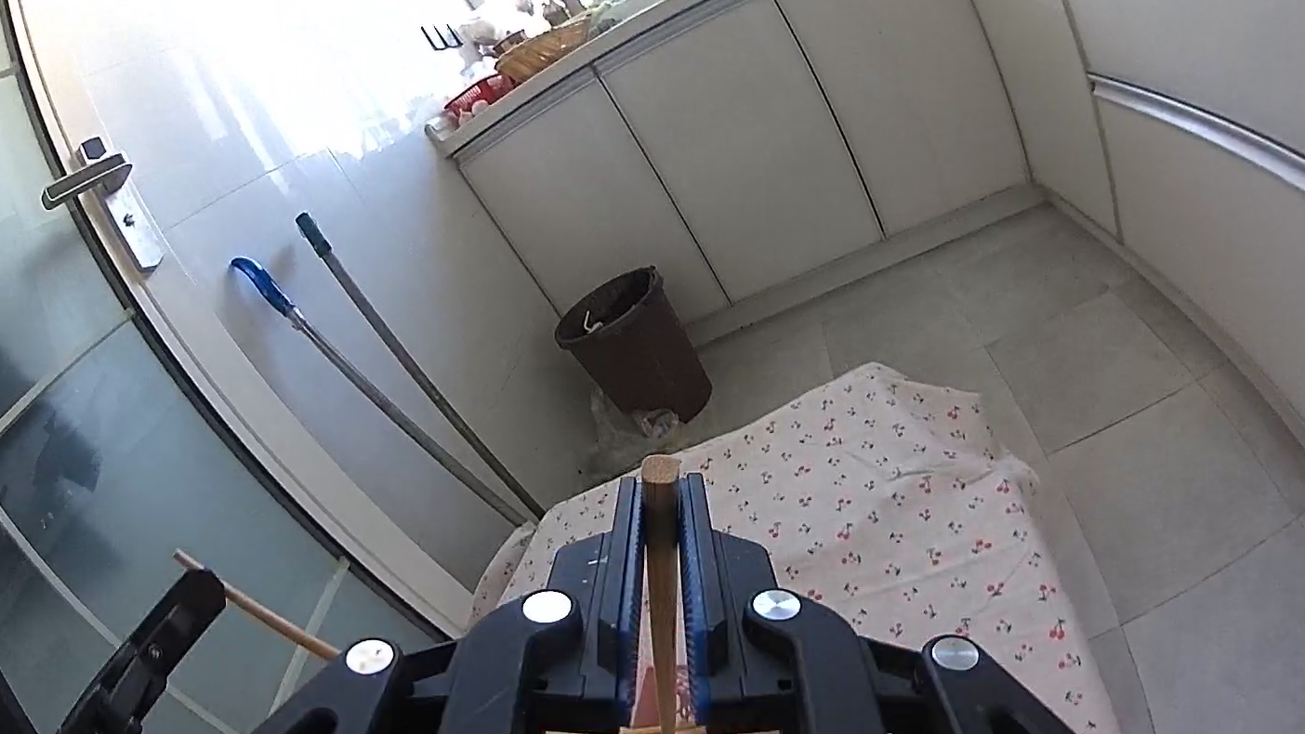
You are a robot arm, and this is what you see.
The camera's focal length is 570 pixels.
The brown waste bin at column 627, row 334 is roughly 22.3 centimeters across.
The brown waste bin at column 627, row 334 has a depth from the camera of 113.2 centimeters.
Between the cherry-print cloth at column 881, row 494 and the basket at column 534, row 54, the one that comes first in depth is the cherry-print cloth.
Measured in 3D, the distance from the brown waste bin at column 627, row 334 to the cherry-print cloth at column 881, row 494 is 71.0 centimeters.
